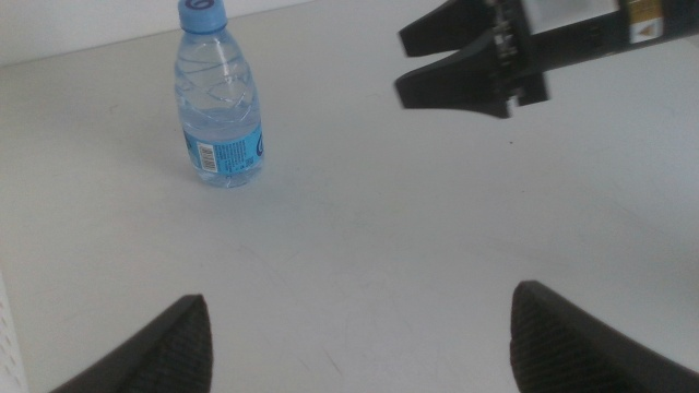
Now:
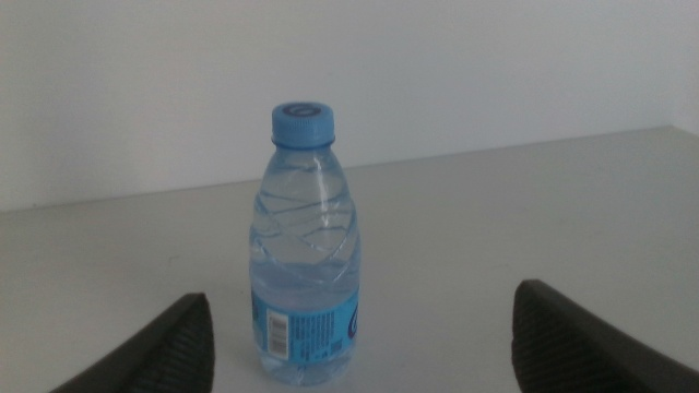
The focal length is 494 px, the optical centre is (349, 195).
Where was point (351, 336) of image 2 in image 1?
[259, 154]
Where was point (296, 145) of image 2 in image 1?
[199, 31]
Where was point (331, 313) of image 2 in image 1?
[242, 141]
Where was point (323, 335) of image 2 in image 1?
[239, 155]
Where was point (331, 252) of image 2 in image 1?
[235, 99]
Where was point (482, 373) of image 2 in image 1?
[350, 169]
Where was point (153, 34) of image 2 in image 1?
out of view
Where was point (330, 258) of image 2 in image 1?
[235, 103]
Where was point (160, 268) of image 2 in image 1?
[104, 115]
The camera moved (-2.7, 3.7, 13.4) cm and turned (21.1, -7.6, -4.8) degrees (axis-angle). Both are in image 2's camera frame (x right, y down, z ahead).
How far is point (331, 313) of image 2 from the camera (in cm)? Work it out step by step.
Same point in image 1: (242, 141)
Lens distortion: small
With the camera's turn undone = (242, 141) rotated by (-21.1, 7.6, 4.8) degrees = (305, 319)
Parallax in x = 305 − 331 = -26 px
Pixels from centre = 305 − 349 = -44 px
Depth = (focal length × move right − pixels from centre × move ahead) / parallax = (494 × (-2.7) − (-44) × 13.4) / (-26) = (-1333.8 − (-589.6)) / (-26) = -744.2 / (-26) = 28.6 cm
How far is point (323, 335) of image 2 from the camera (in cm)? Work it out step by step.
Same point in image 1: (239, 155)
Lens distortion: small
With the camera's turn undone = (239, 155) rotated by (-21.1, 7.6, 4.8) degrees = (300, 333)
Parallax in x = 300 − 323 = -23 px
Pixels from centre = 300 − 349 = -49 px
Depth = (focal length × move right − pixels from centre × move ahead) / parallax = (494 × (-2.7) − (-49) × 13.4) / (-23) = (-1333.8 − (-656.6)) / (-23) = -677.2 / (-23) = 29.4 cm
